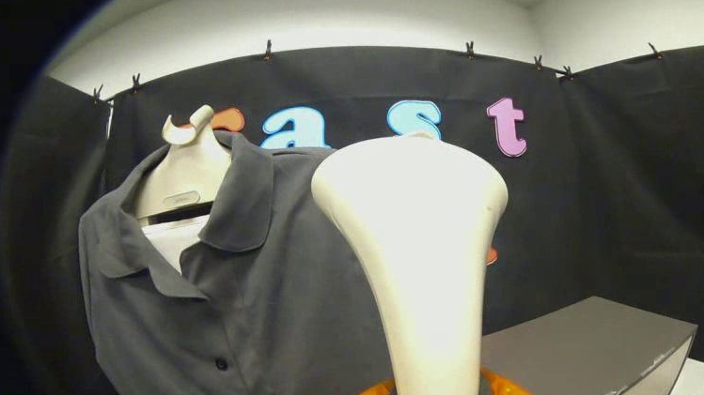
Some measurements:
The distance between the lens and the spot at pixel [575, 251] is 1219 millimetres.
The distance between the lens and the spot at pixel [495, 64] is 1253 millimetres.
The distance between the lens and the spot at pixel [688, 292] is 622 millimetres.
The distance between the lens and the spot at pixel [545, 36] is 1736 millimetres.
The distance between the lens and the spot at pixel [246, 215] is 331 millimetres.
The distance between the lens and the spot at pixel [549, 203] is 1216 millimetres.
